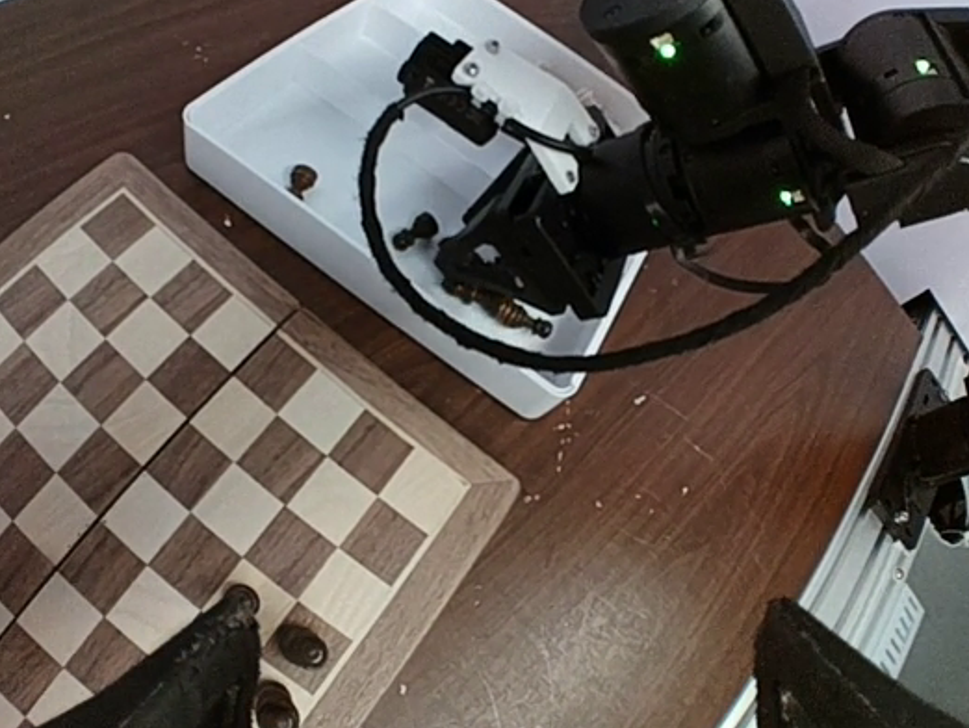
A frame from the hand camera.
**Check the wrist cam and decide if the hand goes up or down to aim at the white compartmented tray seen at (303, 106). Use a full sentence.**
To be aimed dead at the white compartmented tray seen at (303, 106), I should move in my camera view up.

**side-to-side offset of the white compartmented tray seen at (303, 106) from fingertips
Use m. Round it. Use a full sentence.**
I need to move sideways to line up with the white compartmented tray seen at (303, 106), and the move is 0.14 m left.

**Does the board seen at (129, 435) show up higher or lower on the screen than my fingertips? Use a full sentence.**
The board seen at (129, 435) is higher in the 2D image.

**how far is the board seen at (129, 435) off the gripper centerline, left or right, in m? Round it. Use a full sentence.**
Lining my fingers up with the board seen at (129, 435) takes a sideways move of 0.17 m left.

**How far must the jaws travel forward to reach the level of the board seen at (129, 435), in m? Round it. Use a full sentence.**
Counting only the direction the gripper points, the board seen at (129, 435) is ahead of the jaw tips by 0.13 m.

